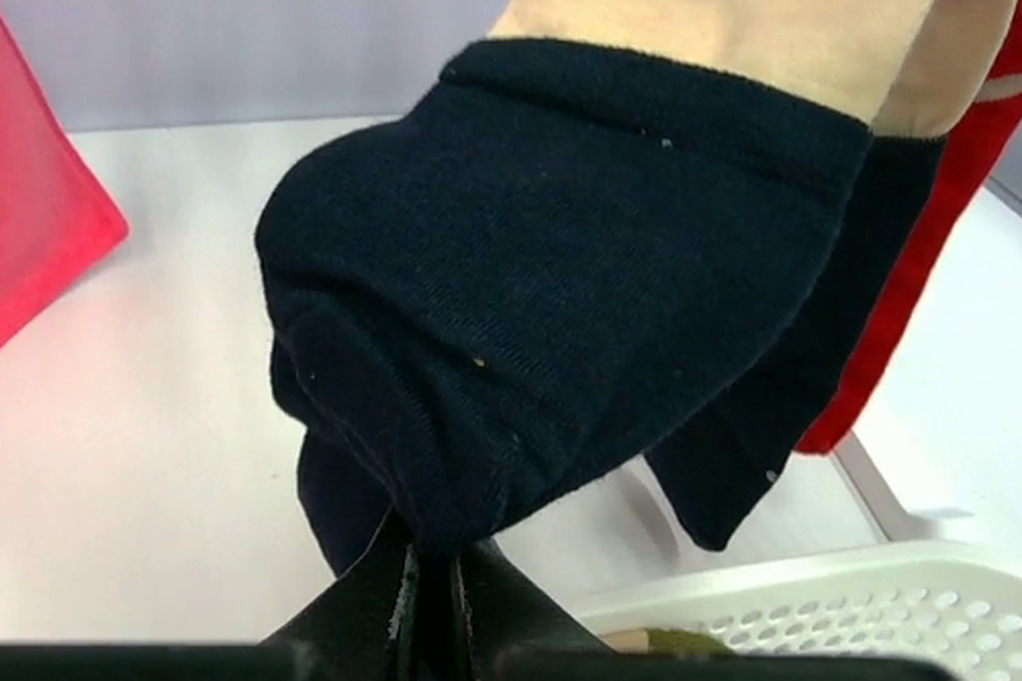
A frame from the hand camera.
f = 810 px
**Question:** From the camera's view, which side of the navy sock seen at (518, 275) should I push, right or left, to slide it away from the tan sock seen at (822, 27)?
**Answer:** right

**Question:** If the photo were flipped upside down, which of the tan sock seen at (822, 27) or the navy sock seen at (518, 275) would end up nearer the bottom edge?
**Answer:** the tan sock

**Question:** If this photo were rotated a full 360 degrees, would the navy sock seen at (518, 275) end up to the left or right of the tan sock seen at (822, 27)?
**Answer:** left

